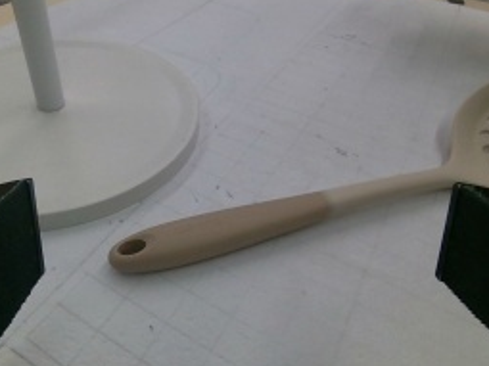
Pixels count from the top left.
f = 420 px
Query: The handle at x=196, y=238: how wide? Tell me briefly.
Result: 0.019 meters, roughly.
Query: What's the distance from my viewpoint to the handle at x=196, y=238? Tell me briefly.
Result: Maybe 0.210 meters.
